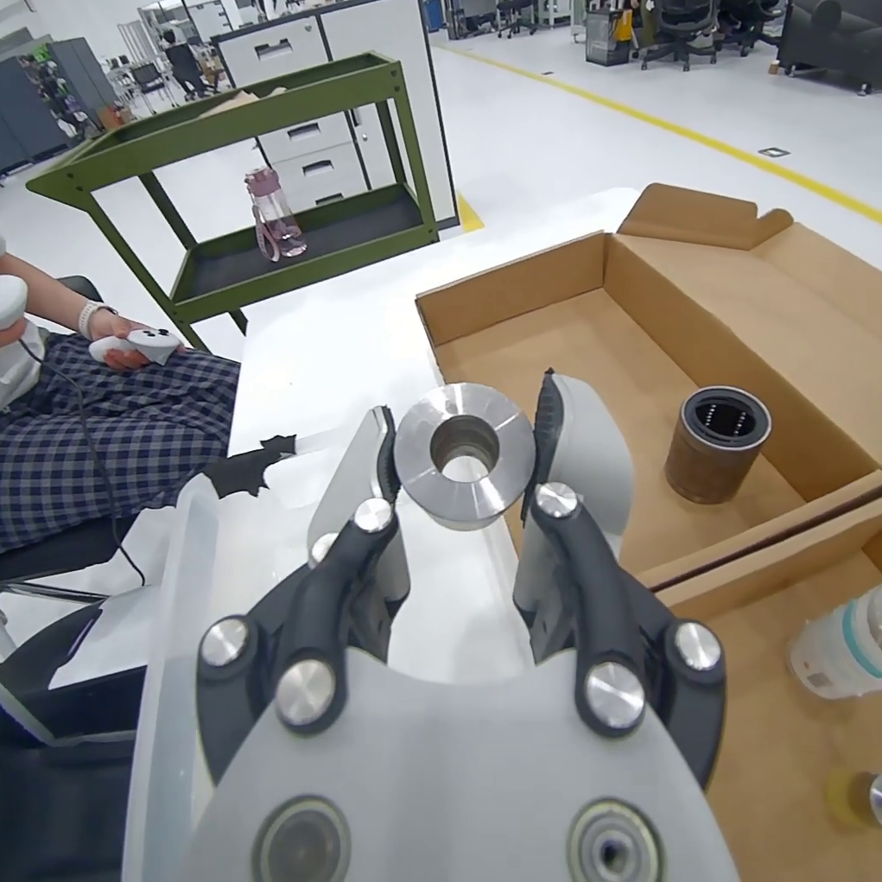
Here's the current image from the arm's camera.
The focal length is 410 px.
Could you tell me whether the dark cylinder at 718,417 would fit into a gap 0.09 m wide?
Yes.
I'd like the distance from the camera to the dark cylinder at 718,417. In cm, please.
Estimated at 26.8 cm.
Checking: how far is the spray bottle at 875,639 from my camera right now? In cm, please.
15.1 cm, roughly.
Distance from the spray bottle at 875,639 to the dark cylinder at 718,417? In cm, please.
It comes to 14.6 cm.
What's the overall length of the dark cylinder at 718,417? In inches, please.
3.3 in end to end.
